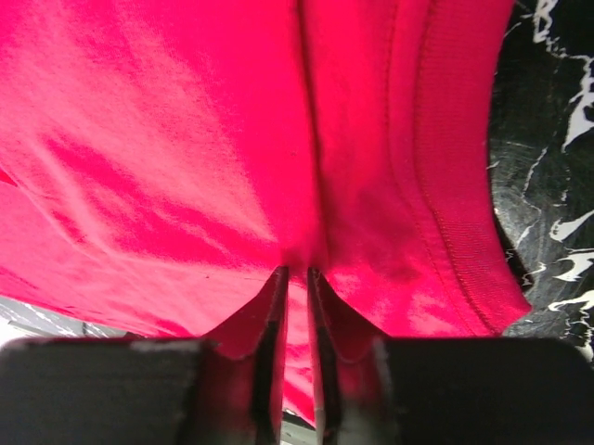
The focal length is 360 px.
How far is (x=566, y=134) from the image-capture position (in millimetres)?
83

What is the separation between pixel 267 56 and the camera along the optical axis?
0.09 meters

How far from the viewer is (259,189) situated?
12.4 centimetres

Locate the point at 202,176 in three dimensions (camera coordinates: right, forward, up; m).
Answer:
(-0.035, 0.131, 0.018)

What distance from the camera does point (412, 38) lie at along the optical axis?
0.245 feet

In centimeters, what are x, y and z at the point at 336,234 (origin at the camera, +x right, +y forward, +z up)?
(1.3, 13.0, -0.3)

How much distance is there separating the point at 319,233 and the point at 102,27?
8.9 centimetres

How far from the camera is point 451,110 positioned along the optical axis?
8.4cm

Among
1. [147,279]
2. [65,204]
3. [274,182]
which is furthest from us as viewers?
[147,279]

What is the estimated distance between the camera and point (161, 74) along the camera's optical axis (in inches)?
4.10

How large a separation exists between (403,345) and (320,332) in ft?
0.17

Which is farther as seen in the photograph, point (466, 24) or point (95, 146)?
point (95, 146)

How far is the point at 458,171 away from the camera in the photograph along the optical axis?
0.10 m

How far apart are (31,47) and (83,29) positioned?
1.10 inches

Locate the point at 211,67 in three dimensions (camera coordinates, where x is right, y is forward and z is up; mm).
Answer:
(-24, 96, 42)

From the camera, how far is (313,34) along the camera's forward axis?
82 mm

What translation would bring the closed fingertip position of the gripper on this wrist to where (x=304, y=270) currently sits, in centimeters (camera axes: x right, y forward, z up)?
(0.3, 0.0, 0.1)

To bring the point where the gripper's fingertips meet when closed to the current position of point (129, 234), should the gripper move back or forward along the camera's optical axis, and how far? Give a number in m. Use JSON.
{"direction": "forward", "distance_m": 0.026}

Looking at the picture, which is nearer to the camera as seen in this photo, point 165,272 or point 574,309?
point 574,309

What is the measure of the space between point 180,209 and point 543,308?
14.4 cm

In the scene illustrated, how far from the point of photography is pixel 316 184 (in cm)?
11.5

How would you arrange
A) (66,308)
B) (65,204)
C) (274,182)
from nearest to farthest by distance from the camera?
1. (274,182)
2. (65,204)
3. (66,308)

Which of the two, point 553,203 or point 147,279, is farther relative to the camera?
point 147,279

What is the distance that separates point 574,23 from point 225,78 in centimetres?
7.7

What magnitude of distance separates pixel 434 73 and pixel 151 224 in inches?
5.32

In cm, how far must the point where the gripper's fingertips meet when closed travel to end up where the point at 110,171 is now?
8.9

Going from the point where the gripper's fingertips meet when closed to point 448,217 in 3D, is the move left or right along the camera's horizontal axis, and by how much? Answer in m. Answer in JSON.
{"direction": "right", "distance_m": 0.045}
